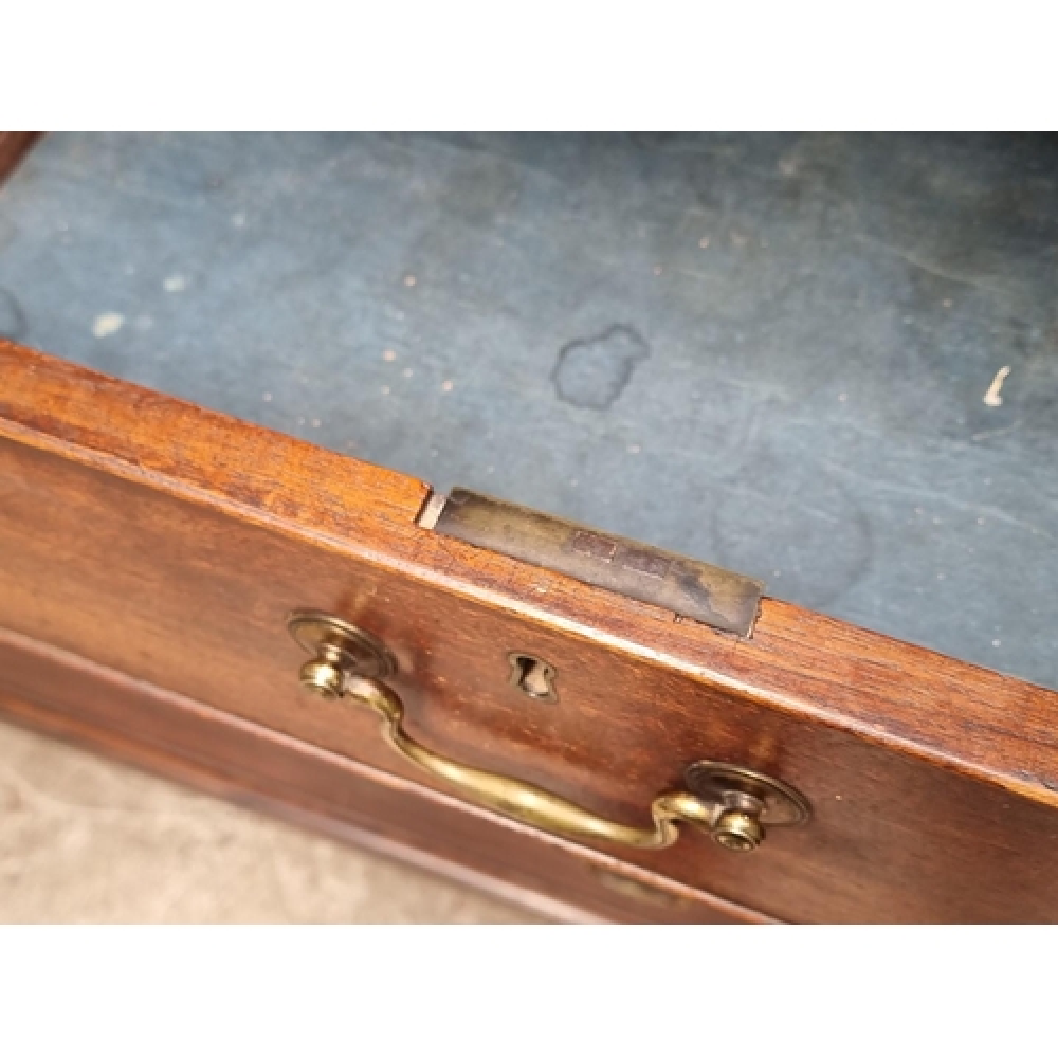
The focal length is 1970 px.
How long would the tarnished metal plate near (606,561) be if I held it up to a ruler? Use a full sentence.
Answer: From one end to the other, the tarnished metal plate near (606,561) is roughly 6 centimeters.
